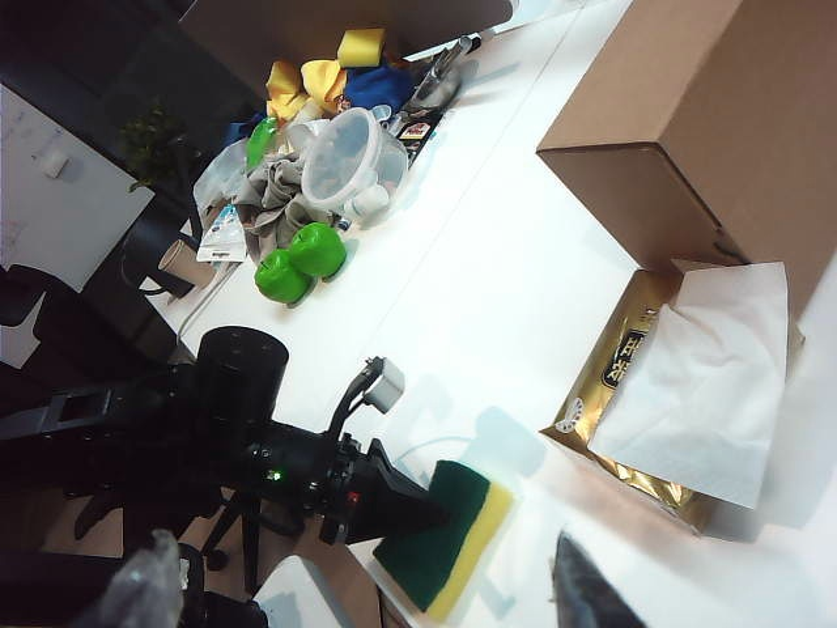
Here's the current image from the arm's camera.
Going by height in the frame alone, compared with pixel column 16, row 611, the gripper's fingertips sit higher.
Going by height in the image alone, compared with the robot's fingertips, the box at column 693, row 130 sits higher.
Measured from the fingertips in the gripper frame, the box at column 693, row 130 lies 13cm to the right, 1cm up and 23cm forward.
